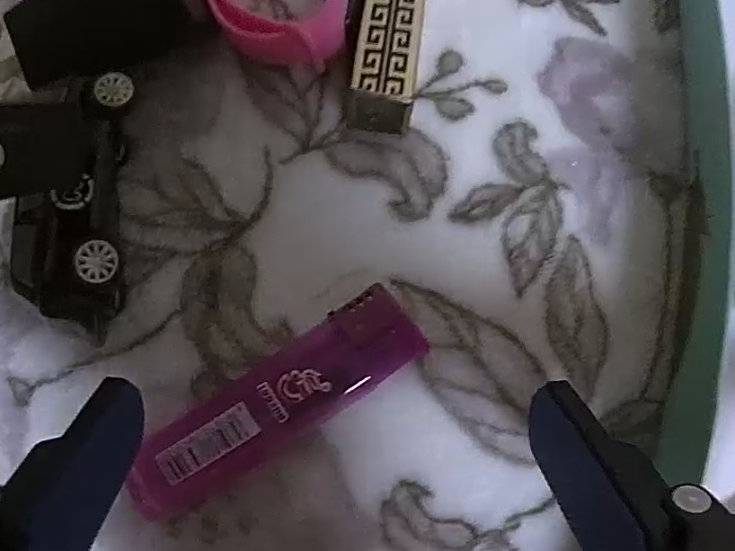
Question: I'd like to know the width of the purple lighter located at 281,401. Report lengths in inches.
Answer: 0.8 inches

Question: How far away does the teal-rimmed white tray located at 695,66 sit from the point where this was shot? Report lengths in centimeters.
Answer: 12.8 centimeters

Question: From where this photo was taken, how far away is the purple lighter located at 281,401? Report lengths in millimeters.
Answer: 120 millimeters

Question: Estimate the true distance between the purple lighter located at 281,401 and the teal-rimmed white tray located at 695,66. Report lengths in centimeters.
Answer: 14.3 centimeters

